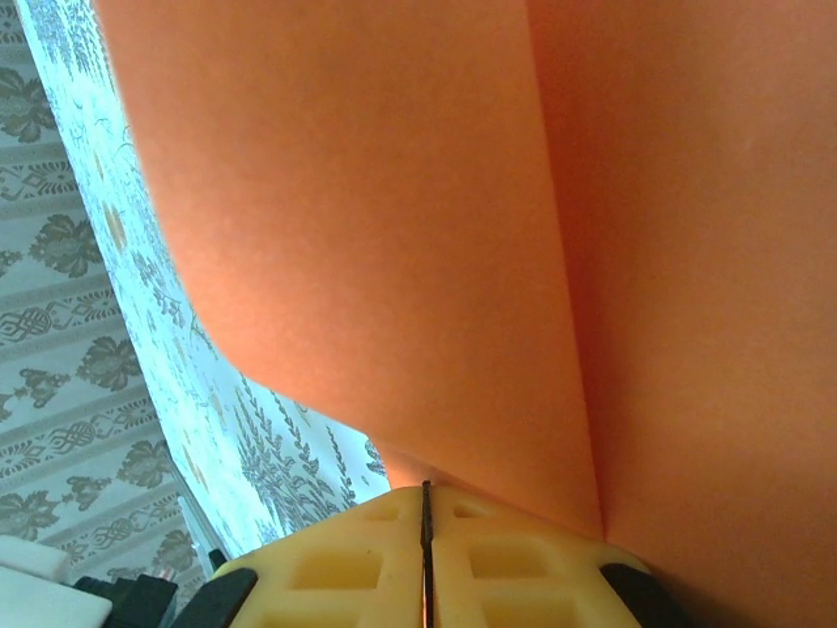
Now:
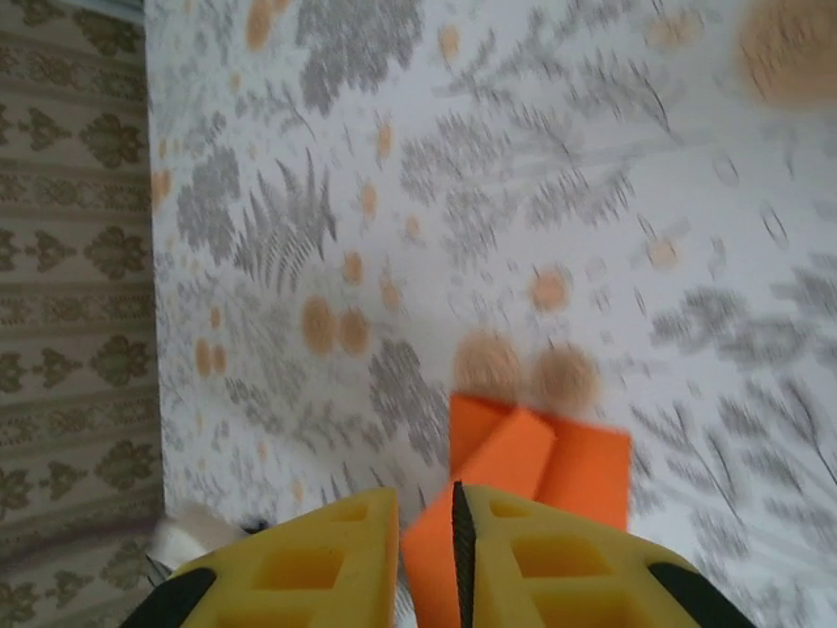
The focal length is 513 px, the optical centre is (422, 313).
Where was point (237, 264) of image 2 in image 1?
[80, 67]
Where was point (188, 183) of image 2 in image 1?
out of view
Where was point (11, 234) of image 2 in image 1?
out of view
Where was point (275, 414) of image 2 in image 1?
[171, 296]
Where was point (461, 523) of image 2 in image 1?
on the gripper
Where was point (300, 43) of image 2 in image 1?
out of view
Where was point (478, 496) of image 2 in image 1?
on the gripper
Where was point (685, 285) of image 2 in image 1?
out of view
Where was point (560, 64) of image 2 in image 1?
out of view
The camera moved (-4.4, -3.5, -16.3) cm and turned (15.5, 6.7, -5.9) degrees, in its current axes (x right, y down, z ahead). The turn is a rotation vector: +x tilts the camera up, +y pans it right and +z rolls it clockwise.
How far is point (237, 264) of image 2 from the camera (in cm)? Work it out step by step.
Match in image 1: (80, 67)
Lens distortion: small
With the camera's turn undone = (80, 67) rotated by (-15.5, -6.7, 5.9) degrees = (47, 173)
Disparity in x = 47 - 237 = -190 px
Pixels from centre = 47 - 422 = -375 px
Depth = (focal length * move right - pixels from centre * move ahead) / disparity = (513 * (-4.4) - (-375) * (-16.3)) / (-190) = (-2257.2 - 6112.5) / (-190) = -8369.7 / (-190) = 44.1 cm
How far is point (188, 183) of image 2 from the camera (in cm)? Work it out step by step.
Match in image 1: out of view, so can't triangulate
Depth by eye ~ 50.7 cm
